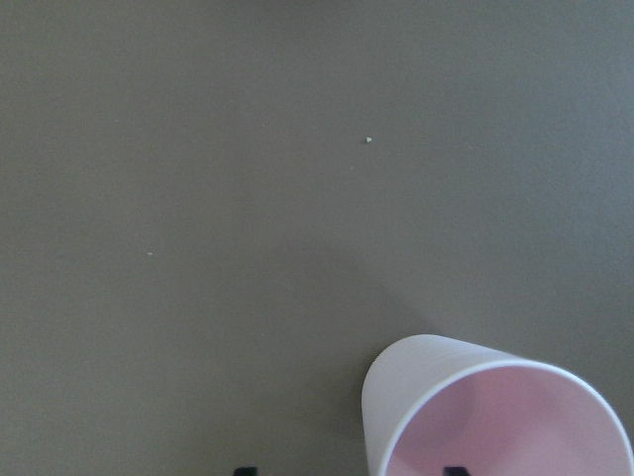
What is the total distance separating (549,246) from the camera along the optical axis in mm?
224

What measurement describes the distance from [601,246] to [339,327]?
5.32 inches

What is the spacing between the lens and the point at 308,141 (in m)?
0.214

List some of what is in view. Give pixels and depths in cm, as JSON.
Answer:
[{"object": "pink cup", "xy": [495, 420], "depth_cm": 20.9}]

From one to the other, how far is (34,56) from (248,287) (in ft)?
0.460

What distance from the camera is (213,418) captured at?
211 mm

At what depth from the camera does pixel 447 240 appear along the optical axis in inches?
8.64

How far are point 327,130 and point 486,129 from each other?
7.7 cm

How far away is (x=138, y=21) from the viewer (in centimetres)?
20.7

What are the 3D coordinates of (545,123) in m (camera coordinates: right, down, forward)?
(0.110, -0.057, 0.223)

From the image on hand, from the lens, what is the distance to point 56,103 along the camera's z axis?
20.5cm

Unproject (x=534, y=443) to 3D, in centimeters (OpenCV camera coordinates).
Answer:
(9.3, 8.7, 19.6)

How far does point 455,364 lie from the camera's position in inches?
6.75

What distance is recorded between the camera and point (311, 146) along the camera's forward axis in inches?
8.43

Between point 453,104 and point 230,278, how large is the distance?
133 millimetres

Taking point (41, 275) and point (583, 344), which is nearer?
point (41, 275)
